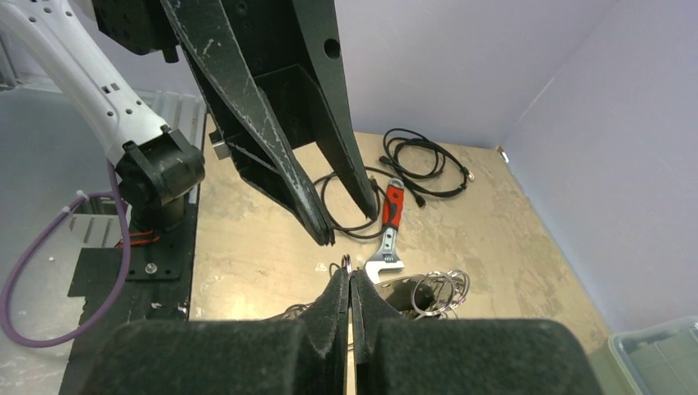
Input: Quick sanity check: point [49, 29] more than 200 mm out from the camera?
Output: Yes.
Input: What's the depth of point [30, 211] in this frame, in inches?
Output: 18
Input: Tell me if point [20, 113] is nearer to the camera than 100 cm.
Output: Yes.
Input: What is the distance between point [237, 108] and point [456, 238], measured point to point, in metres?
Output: 0.59
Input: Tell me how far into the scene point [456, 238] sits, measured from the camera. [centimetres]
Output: 68
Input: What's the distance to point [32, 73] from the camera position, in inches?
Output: 23
